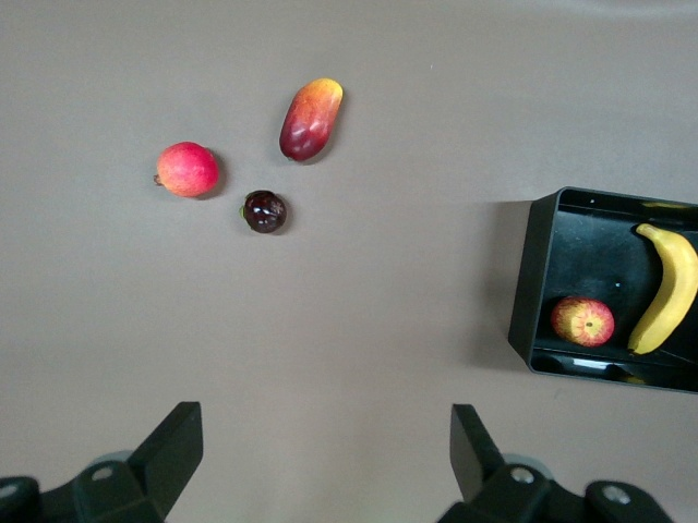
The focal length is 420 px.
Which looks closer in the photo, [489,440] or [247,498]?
[489,440]

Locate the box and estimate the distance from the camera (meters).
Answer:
[528, 294], 0.577 meters

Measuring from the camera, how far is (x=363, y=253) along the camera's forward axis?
634 millimetres

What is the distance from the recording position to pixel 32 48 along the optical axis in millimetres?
612

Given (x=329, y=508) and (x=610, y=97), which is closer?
(x=610, y=97)

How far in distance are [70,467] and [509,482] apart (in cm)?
80.1

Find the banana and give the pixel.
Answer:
(668, 290)

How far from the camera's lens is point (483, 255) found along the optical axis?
633mm

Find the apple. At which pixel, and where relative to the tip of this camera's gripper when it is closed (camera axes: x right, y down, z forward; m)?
(580,323), offset (0.320, 0.015, 0.405)

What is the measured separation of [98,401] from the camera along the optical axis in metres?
0.662

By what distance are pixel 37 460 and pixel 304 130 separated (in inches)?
26.39

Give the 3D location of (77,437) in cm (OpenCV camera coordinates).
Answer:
(-43.8, 27.3, 66.8)

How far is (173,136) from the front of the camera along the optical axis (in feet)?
2.040

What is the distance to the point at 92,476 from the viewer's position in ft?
0.338

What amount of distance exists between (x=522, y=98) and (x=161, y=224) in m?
0.566

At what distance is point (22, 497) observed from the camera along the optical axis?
9.5 cm

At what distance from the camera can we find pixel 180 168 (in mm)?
562

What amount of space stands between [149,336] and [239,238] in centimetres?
20.9

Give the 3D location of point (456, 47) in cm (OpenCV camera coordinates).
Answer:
(15.0, -31.6, 60.6)
